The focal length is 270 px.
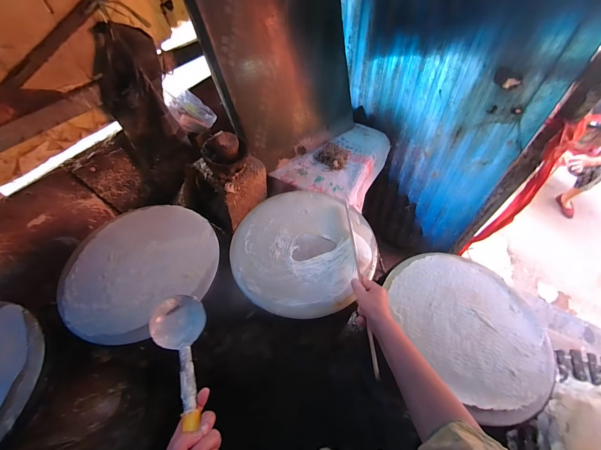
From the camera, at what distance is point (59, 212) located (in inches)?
33.48

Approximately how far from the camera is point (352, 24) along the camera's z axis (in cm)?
98.6

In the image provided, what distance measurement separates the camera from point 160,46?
0.820 meters

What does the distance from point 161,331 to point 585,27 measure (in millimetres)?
1177

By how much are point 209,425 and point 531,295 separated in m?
2.089

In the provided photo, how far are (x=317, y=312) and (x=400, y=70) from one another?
92.1 centimetres

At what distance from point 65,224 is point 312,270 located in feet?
2.713

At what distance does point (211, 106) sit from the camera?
1.035 m

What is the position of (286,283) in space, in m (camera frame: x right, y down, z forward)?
(-0.033, 0.141, 0.650)

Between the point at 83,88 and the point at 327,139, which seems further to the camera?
the point at 327,139

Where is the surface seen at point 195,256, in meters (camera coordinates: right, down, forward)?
(-0.270, 0.081, 0.698)

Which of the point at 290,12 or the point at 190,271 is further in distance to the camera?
the point at 290,12

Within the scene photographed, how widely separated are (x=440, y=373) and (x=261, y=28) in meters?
1.050

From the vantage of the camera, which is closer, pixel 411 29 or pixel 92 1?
pixel 92 1

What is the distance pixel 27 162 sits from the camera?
732 mm

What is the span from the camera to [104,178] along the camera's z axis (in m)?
0.881

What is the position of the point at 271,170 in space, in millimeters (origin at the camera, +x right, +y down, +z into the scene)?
(-114, -212, 1053)

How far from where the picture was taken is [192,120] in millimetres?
988

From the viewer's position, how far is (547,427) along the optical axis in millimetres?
605

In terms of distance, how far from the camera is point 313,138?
111.3 cm

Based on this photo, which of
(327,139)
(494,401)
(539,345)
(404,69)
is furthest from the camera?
(327,139)

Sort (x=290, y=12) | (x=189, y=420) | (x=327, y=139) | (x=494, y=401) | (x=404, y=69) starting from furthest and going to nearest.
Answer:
(x=327, y=139) → (x=404, y=69) → (x=290, y=12) → (x=494, y=401) → (x=189, y=420)

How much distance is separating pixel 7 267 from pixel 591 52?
66.37 inches
